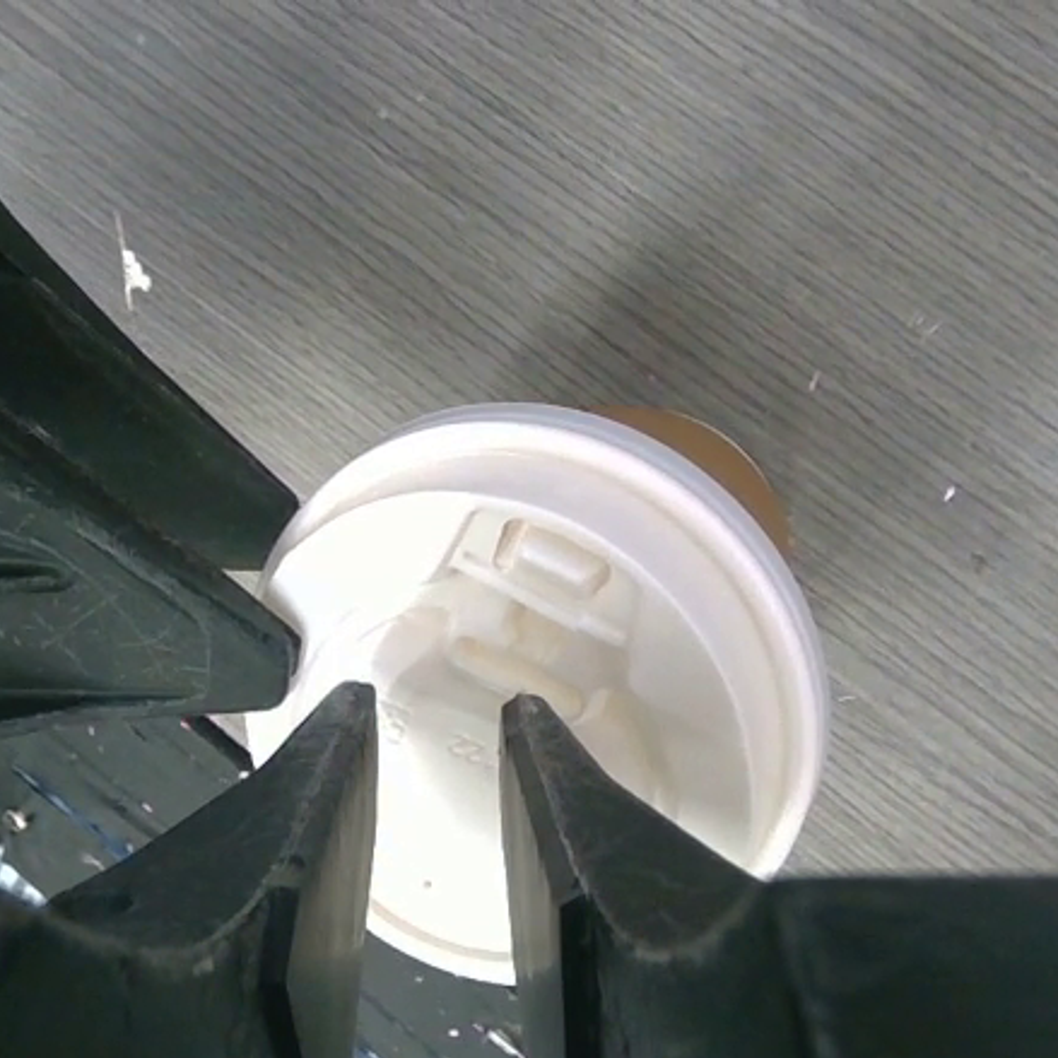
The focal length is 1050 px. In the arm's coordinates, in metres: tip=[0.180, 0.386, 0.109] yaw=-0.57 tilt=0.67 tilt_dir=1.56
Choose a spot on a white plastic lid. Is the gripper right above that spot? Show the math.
White plastic lid: at (516, 555)
Spot straight below the gripper: (436, 717)
Offset right in the picture ≈ 0.013 m
Offset up in the picture ≈ 0.026 m
Picture right, in the arm's axes = (cos(yaw), sin(yaw)) = (cos(-0.57), sin(-0.57)) = (0.842, -0.540)
Picture up, in the arm's axes = (-sin(yaw), cos(yaw)) = (0.540, 0.842)
Move = offset right × picture right + offset up × picture up = 0.013 × (0.842, -0.540) + 0.026 × (0.540, 0.842) = (0.025, 0.015) m
Goal = tip + move = (0.180, 0.386) + (0.025, 0.015) = (0.205, 0.401) m
Distance to move = √(0.025² + 0.015²) = 0.029 m
Lined up (within 0.02 m)? 0.029 ≥ 0.02, so no
